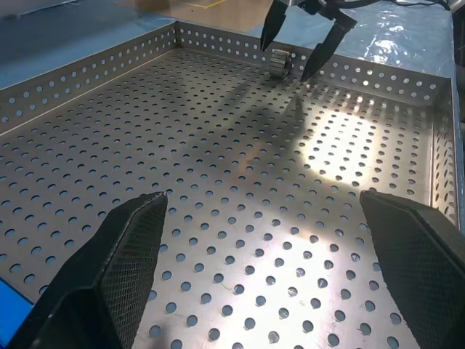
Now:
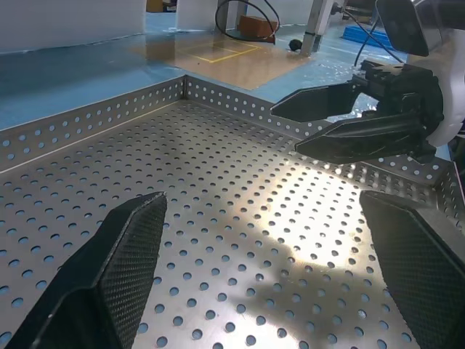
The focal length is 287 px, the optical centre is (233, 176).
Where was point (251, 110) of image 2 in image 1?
[245, 50]
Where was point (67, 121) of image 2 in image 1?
[64, 76]
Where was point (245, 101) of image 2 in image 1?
[238, 41]
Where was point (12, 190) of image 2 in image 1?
[26, 143]
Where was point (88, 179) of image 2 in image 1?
[92, 128]
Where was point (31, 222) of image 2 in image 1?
[46, 168]
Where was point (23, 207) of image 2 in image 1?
[37, 156]
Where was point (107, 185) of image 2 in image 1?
[110, 132]
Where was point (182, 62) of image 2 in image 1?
[177, 12]
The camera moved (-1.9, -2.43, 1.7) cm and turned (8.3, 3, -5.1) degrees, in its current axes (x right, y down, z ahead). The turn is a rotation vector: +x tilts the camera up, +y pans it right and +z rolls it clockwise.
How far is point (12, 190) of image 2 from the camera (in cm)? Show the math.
Match in image 1: (26, 143)
Lens distortion: too large to triangulate
Depth by eye ≈ 25.0 cm
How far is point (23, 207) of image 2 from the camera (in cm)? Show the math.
Match in image 1: (37, 156)
Lens distortion: too large to triangulate
Depth by eye ≈ 23.6 cm
